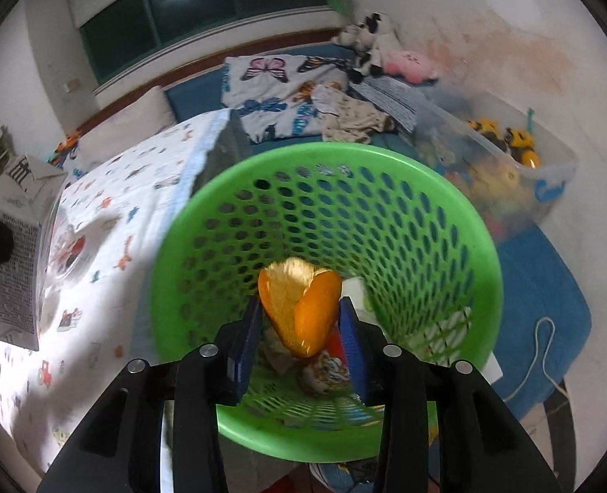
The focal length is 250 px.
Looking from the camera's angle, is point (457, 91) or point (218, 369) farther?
point (457, 91)

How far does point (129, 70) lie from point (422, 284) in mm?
2253

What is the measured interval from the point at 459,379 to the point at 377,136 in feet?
3.084

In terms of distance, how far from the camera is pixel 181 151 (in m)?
0.354

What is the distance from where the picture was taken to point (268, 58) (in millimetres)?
879

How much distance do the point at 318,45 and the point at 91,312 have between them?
4.463 feet

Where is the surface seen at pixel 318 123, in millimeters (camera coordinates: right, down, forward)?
(60, -485, 895)

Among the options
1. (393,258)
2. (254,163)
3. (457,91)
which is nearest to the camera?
(254,163)

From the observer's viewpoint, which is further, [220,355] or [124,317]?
[124,317]

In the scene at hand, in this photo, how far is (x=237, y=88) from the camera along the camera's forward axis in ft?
3.025

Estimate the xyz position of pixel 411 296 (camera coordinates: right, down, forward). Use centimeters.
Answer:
(13.4, 6.2, 28.2)

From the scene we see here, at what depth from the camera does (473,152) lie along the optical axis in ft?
1.323

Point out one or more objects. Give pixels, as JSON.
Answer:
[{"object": "green mesh basket", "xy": [398, 239]}]

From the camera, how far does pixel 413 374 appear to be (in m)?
0.063

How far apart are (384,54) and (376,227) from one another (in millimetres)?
963

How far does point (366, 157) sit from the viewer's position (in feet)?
0.777

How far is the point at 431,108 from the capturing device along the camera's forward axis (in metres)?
0.463

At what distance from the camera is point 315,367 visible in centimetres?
26.5
